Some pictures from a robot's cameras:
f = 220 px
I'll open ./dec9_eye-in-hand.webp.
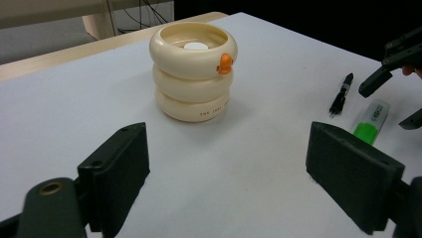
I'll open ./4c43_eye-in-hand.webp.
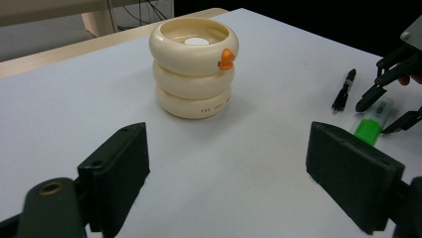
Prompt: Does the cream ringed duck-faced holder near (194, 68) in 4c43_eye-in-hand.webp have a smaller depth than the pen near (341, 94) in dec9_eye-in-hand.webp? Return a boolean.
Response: True

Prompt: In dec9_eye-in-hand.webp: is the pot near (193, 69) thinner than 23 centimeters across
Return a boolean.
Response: True

